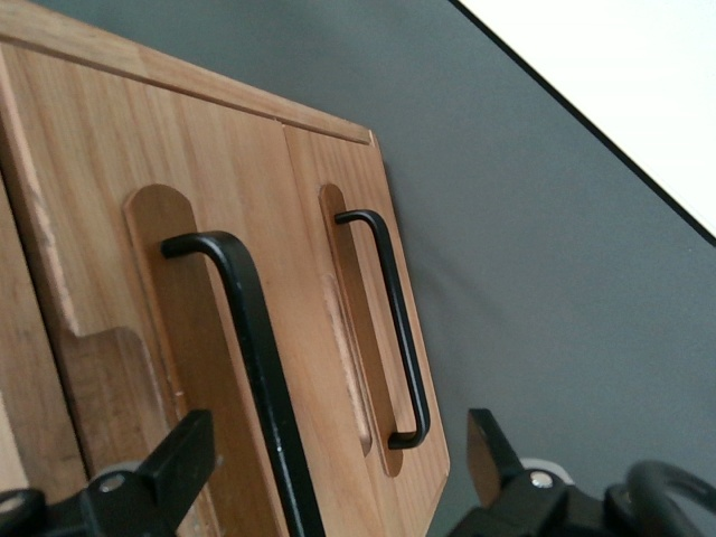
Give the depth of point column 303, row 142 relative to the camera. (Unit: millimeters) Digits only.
279

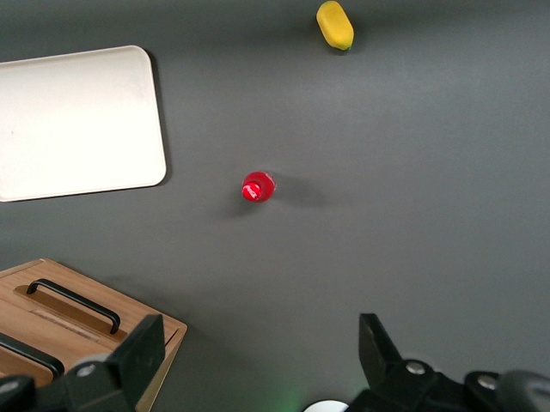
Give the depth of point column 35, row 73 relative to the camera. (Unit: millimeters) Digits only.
652

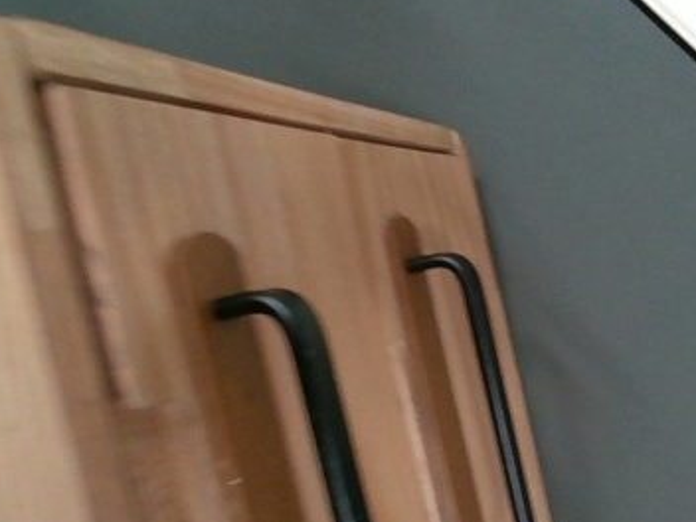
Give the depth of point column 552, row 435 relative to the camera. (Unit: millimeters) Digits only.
473

